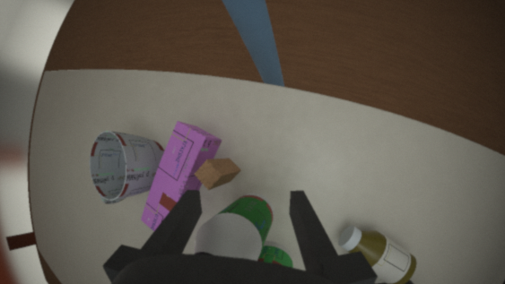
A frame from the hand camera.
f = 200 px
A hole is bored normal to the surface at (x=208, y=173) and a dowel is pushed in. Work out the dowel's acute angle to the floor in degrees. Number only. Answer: 90
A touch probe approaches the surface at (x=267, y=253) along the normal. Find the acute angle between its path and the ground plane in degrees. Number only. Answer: 0
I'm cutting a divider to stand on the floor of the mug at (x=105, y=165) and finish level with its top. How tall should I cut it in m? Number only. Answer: 0.087
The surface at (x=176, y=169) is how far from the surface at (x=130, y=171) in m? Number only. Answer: 0.059
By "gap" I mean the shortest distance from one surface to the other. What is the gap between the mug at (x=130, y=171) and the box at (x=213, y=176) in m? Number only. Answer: 0.084
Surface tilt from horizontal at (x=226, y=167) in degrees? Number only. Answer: 90
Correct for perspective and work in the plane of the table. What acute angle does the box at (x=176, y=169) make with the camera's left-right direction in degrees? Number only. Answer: 63
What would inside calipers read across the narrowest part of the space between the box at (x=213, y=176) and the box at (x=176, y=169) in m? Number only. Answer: 0.014
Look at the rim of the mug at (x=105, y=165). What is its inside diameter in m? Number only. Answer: 0.089
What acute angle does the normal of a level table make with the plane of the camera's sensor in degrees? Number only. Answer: 77
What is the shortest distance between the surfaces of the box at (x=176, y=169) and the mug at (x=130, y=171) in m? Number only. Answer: 0.010
